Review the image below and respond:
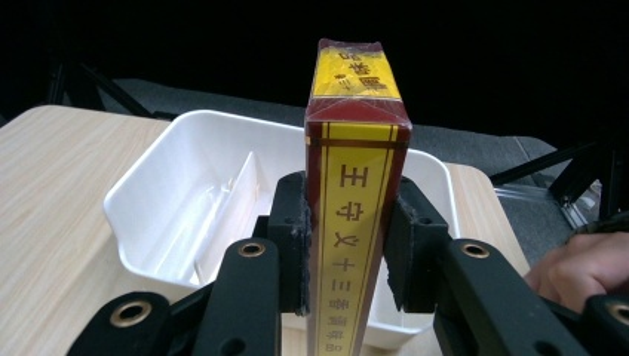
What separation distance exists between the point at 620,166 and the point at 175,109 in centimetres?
183.7

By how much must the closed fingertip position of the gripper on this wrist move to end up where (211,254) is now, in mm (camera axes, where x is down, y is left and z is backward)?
(47, 84, -117)

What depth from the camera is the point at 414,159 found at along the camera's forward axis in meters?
0.284

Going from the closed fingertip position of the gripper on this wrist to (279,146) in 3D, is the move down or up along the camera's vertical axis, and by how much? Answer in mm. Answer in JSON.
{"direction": "up", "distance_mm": 37}

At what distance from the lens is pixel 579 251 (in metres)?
0.180

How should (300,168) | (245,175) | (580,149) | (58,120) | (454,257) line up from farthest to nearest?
1. (580,149)
2. (58,120)
3. (300,168)
4. (245,175)
5. (454,257)

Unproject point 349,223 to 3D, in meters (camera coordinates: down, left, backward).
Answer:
(0.012, -0.010, -0.089)

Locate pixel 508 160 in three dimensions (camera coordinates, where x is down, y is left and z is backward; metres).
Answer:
(-0.084, -0.934, -1.546)

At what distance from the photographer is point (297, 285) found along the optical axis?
80 mm

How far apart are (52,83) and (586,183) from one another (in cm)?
219.2

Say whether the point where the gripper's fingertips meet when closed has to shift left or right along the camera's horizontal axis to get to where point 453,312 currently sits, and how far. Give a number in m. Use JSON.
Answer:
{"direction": "right", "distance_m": 0.021}

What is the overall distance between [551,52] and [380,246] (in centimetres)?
145.0

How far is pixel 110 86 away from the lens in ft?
4.460

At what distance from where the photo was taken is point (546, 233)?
1.280 metres

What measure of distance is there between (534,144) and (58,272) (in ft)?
6.404

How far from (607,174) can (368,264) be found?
1535 millimetres

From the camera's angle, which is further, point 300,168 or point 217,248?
point 300,168

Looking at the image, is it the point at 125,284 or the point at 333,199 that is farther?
the point at 125,284

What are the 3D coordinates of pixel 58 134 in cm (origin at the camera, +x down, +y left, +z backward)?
(-5.3, 30.9, -38.5)

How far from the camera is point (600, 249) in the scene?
6.67 inches

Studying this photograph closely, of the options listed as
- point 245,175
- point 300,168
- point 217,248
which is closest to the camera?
point 217,248

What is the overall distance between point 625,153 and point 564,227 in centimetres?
34.4

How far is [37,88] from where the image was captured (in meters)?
1.281

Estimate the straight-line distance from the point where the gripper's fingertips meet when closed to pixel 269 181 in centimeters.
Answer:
21.8

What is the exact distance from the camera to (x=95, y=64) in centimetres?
139.8

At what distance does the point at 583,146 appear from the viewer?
4.097 feet

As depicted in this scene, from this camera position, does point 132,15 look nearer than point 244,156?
No
